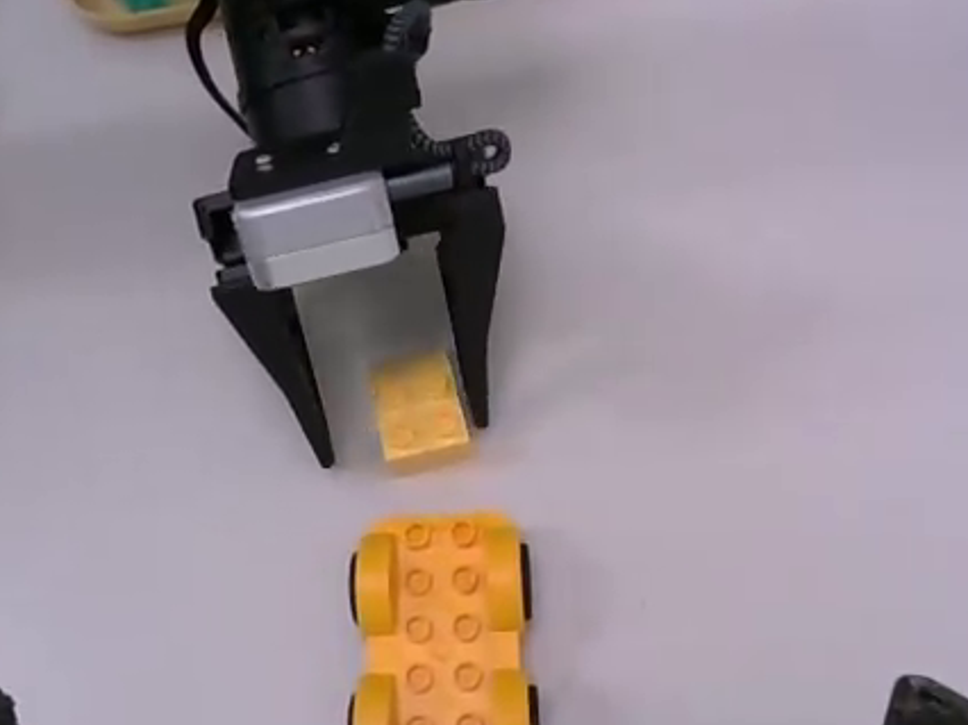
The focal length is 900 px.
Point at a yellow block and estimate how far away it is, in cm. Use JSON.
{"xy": [446, 719], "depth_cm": 28.2}
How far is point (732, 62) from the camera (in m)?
0.407
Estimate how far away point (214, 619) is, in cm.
32.5
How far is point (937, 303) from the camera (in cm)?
34.8
